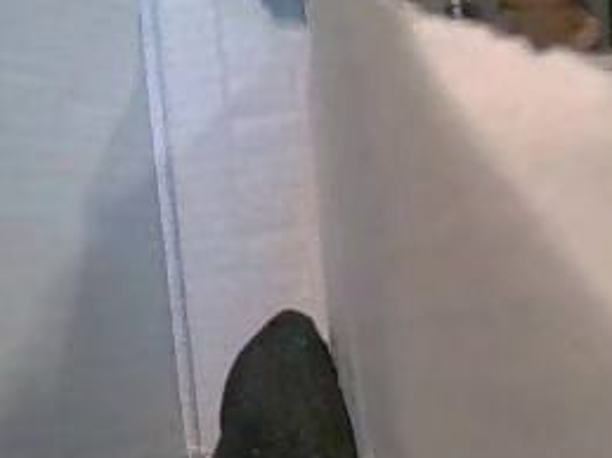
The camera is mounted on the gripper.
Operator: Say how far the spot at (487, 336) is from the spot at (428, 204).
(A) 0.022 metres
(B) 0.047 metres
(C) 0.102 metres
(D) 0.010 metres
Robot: D
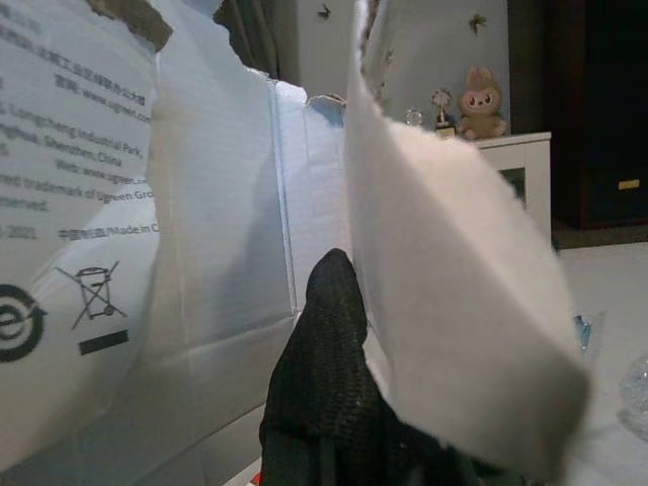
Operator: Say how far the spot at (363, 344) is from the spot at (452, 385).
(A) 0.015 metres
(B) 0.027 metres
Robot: A
